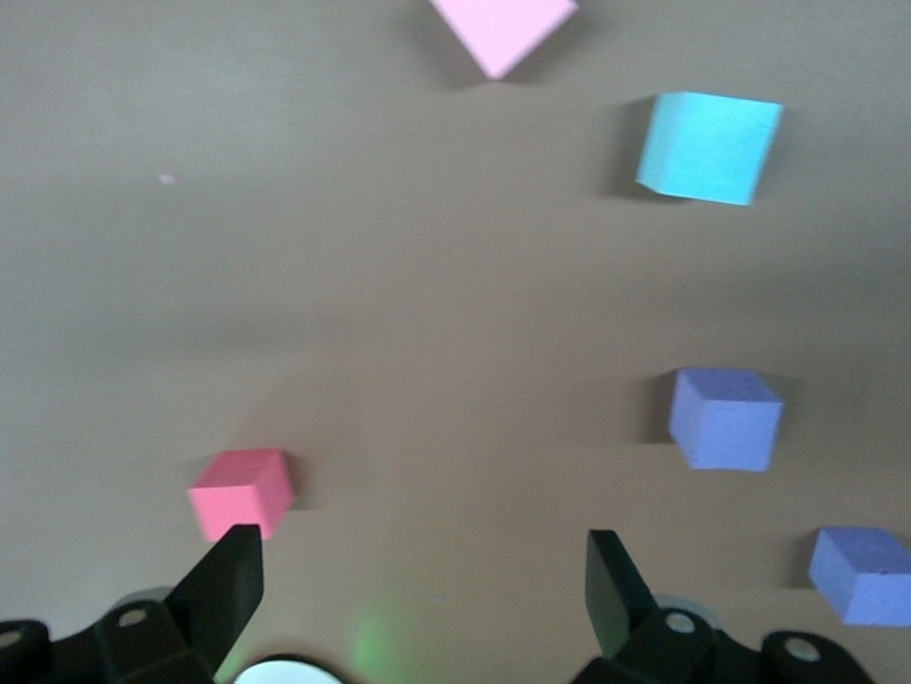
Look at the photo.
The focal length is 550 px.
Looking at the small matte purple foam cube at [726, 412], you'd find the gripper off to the left in this shot.
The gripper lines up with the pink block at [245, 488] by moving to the left.
